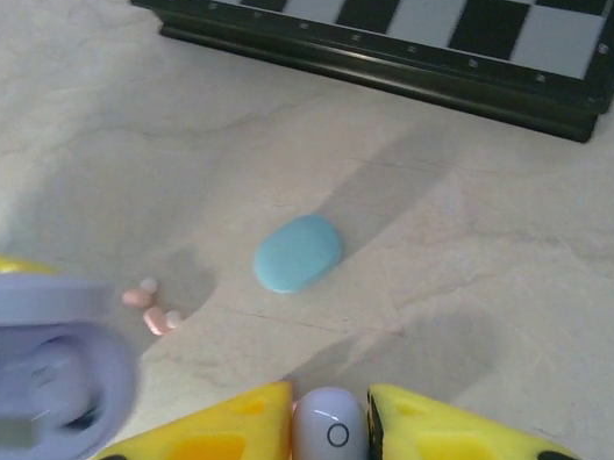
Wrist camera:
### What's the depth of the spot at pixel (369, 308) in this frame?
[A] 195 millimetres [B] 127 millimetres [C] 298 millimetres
C

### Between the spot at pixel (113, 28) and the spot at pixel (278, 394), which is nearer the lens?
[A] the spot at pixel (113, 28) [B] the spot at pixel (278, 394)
B

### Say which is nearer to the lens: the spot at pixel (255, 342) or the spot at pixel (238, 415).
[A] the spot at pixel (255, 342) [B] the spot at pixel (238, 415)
B

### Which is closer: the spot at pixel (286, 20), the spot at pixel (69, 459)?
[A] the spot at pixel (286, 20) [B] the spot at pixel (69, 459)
B

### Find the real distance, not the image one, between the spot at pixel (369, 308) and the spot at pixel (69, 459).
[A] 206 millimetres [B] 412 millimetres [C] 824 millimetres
A

